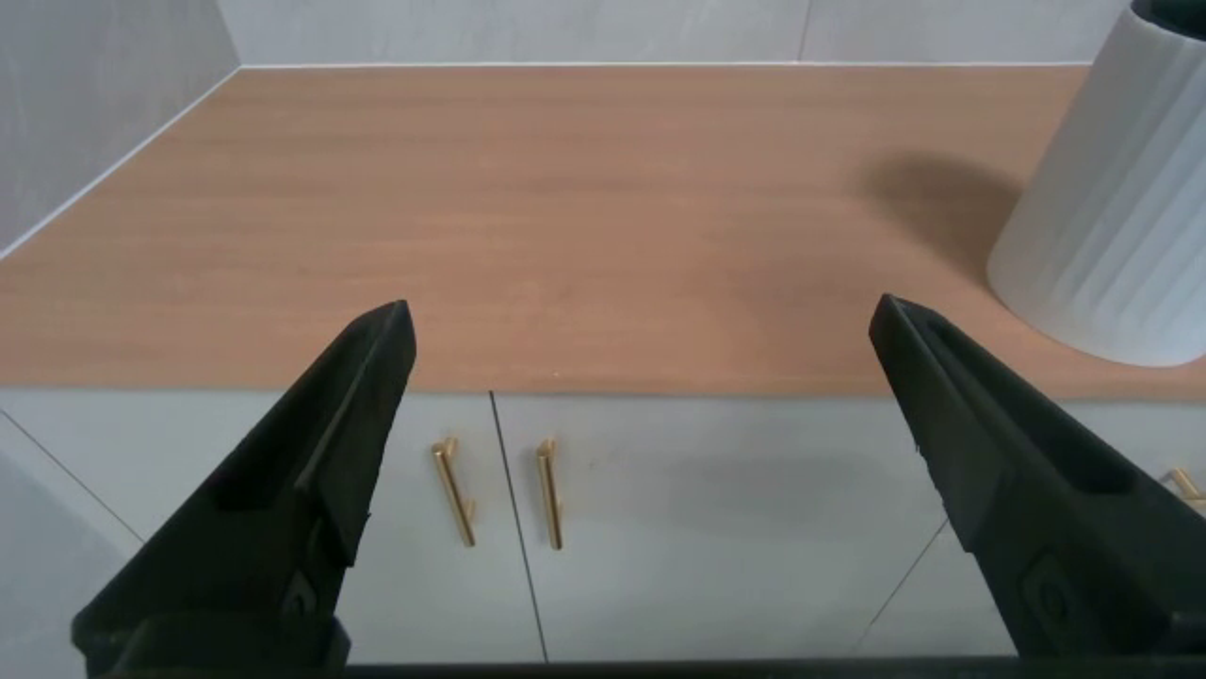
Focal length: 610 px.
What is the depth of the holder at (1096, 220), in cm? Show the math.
Physical span ≈ 19.8 cm
Edges: (1096, 55), (1096, 355)
Span in the image = 355 - 55 = 300 px
Depth = focal length × physical span / span in the image = 610 × 19.8 / 300 = 40.3 cm
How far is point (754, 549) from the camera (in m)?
0.642
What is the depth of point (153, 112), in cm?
70.8
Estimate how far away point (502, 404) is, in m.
0.450
